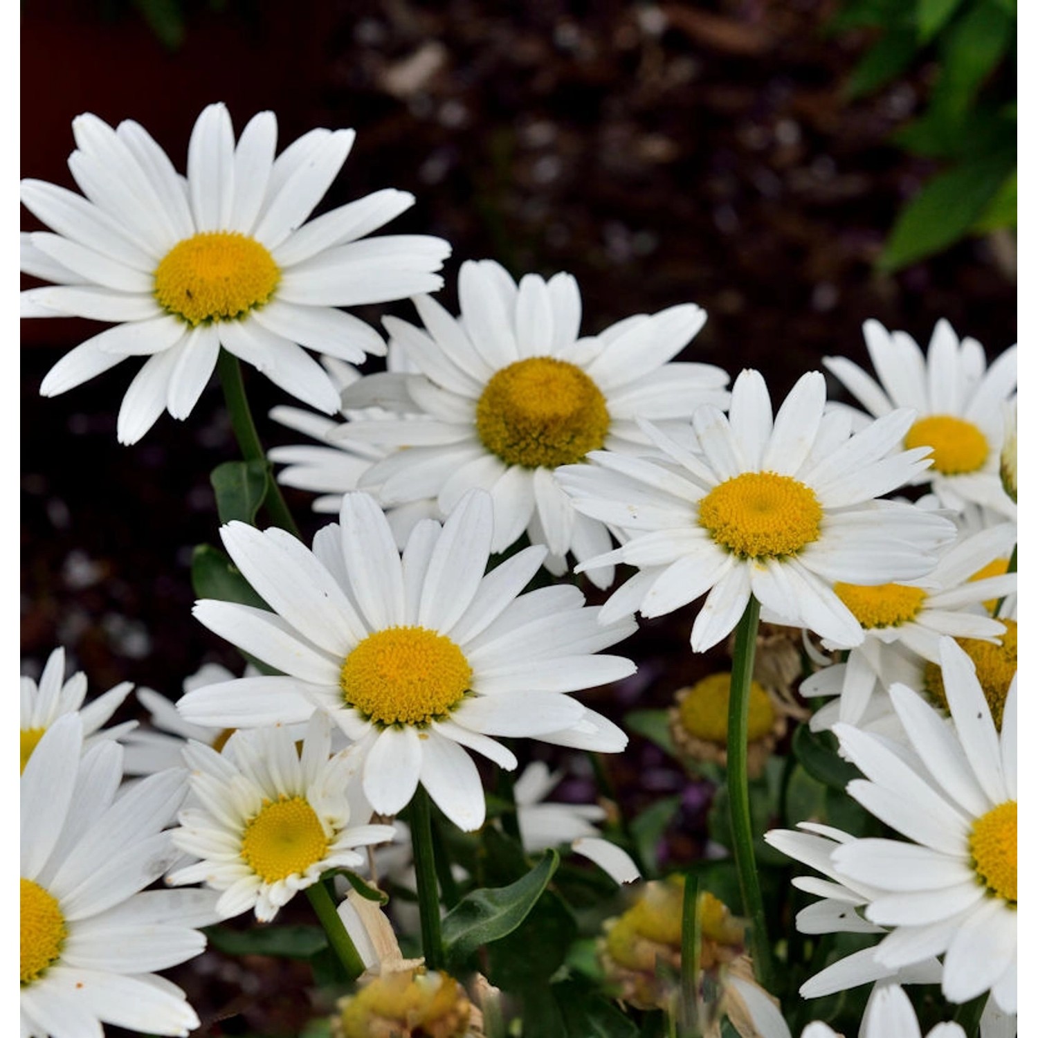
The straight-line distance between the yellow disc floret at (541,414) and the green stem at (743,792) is 9cm.
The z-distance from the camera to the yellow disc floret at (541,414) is 43cm.
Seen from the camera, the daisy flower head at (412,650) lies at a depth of 38cm.
